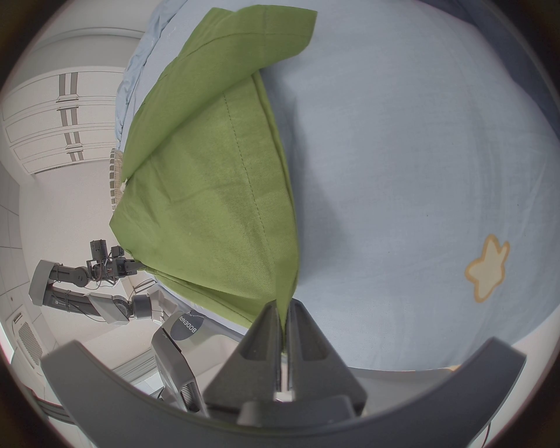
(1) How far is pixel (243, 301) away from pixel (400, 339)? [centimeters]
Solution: About 13 centimeters
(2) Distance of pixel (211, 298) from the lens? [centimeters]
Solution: About 16 centimeters
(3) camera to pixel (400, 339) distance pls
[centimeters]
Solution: About 7 centimeters
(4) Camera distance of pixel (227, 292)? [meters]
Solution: About 0.14 meters
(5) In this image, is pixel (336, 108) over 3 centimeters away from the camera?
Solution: Yes
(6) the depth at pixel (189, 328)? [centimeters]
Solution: About 21 centimeters
